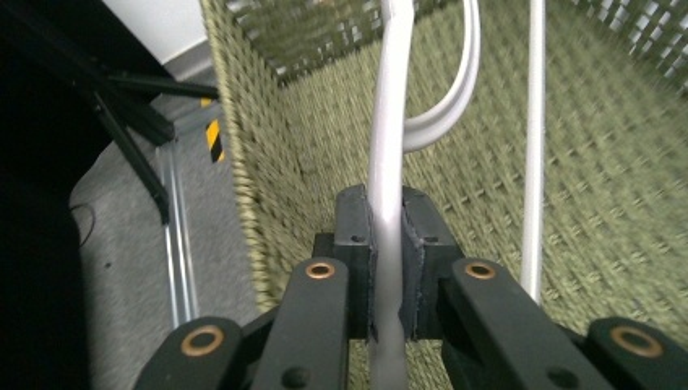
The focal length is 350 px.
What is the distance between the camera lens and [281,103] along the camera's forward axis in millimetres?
312

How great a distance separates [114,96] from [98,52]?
12.4 cm

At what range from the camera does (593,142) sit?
0.755 ft

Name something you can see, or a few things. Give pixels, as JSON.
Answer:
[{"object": "grey bar", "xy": [390, 138]}]

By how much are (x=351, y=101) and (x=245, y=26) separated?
10.4 cm

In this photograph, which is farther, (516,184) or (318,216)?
(318,216)

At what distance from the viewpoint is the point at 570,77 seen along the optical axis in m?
0.253

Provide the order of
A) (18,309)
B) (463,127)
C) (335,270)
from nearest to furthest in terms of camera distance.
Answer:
(335,270), (463,127), (18,309)

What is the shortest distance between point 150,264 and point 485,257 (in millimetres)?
1133

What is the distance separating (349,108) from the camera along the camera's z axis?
30.1 centimetres

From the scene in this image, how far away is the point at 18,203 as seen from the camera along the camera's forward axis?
36.64 inches

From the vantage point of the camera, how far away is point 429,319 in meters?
0.082

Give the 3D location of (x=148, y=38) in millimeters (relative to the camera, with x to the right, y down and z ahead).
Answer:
(-699, -557, 1244)

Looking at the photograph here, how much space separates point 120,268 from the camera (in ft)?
3.678

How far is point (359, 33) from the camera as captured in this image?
12.31 inches

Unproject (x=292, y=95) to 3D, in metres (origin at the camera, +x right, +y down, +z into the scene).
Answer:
(-0.048, -0.092, 0.326)

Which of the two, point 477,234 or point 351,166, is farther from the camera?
point 351,166

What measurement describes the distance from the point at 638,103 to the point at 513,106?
0.075m
